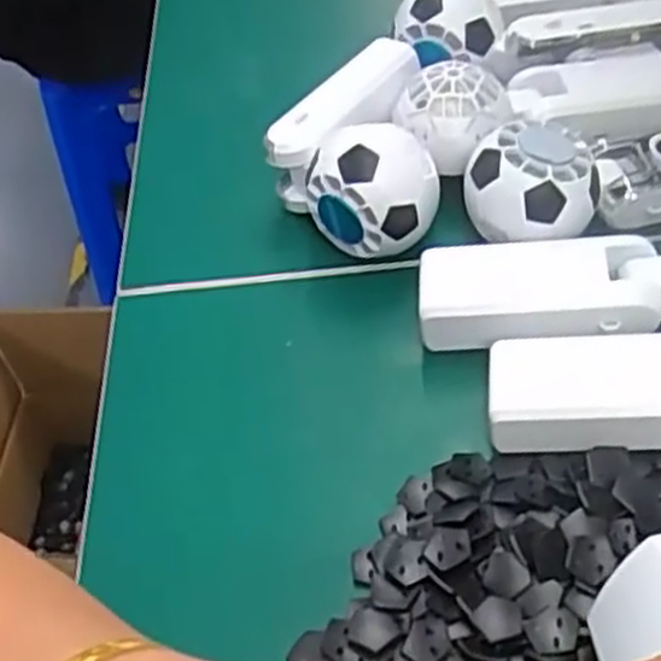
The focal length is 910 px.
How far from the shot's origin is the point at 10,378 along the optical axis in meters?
1.10

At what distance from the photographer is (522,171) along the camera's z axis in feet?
1.35

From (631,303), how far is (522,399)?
0.07 m

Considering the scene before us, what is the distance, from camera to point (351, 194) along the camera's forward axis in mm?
419

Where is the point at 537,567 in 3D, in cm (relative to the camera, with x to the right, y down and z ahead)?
(7.8, 9.0, 33.2)

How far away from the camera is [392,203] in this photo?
422mm

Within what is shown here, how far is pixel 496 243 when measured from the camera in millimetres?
421

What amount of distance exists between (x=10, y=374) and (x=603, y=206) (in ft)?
2.77

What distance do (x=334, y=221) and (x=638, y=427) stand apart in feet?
0.58

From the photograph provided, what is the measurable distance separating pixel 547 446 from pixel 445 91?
192 millimetres

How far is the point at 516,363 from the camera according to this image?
0.38 m

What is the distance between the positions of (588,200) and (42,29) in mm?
949

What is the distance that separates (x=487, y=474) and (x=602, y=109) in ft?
0.72

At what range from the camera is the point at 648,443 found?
35.7 cm

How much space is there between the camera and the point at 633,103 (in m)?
0.48

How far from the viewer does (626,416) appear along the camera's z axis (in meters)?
0.35

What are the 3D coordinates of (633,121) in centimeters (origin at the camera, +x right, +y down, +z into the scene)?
(16.2, -11.1, 47.4)

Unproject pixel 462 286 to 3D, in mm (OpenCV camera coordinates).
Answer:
(60, -19, 403)
